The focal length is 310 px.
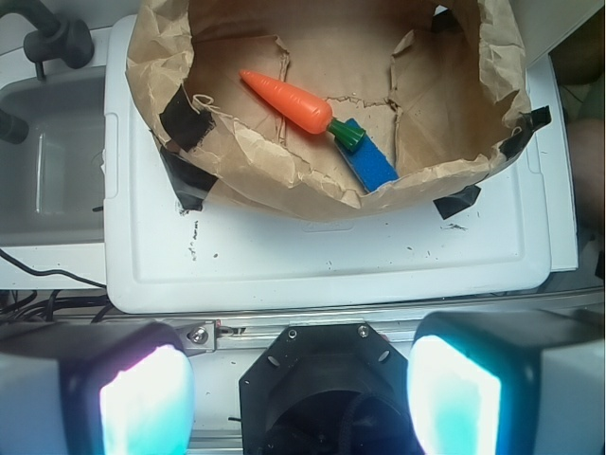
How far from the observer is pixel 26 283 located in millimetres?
295

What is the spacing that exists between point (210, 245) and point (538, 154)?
1.059 feet

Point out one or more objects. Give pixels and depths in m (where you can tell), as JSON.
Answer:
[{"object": "blue sponge", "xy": [369, 161], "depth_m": 0.258}, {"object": "black robot base plate", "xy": [327, 378]}, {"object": "white plastic lid", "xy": [330, 257], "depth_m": 0.279}, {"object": "faucet", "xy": [47, 37], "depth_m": 0.278}, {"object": "carrot", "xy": [289, 100], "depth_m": 0.262}]

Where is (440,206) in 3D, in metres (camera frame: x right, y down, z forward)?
(0.134, -0.023, 0.270)

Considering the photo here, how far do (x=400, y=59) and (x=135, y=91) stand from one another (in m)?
0.23

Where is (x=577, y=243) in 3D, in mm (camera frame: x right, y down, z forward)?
(279, 11, 276)

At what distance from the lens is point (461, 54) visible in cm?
26.3

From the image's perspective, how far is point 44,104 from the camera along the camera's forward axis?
327mm

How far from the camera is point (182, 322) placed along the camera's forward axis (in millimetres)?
278

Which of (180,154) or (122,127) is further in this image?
(122,127)

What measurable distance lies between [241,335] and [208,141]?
179mm

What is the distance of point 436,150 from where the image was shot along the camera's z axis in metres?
0.28

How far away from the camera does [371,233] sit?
0.917ft

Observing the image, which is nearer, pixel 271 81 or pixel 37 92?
pixel 271 81

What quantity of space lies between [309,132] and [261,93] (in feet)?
0.18

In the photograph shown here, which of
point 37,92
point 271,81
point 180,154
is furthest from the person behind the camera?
point 37,92

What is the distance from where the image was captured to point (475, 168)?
15.4 cm

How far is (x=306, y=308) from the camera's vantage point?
0.917 ft
